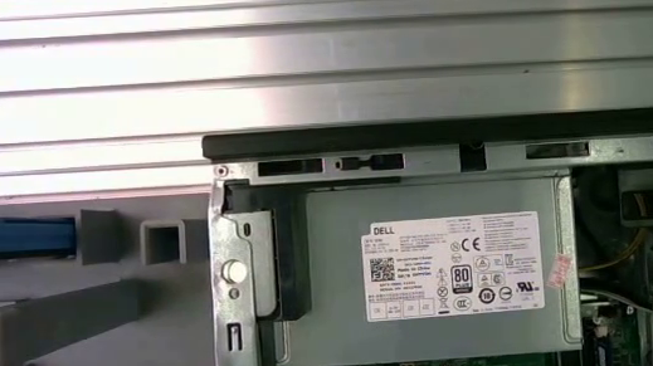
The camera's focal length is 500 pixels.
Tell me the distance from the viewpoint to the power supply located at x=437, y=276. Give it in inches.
8.5
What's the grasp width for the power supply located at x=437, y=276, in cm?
7.5
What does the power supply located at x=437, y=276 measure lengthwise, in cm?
11.3
